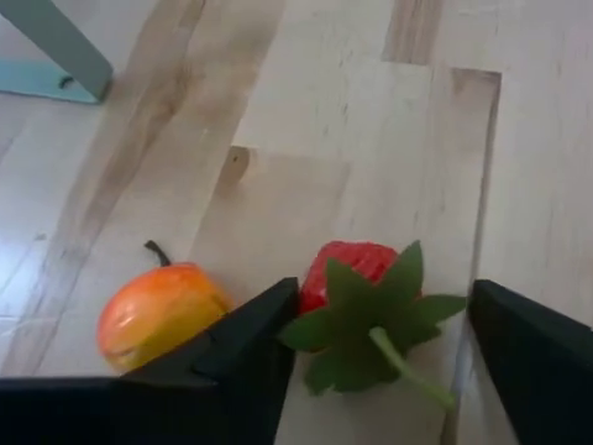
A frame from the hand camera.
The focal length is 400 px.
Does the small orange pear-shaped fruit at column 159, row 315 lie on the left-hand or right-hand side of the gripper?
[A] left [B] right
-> A
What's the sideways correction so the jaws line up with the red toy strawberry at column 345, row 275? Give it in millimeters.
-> 11 millimeters left
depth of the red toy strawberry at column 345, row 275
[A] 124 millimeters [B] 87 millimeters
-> B
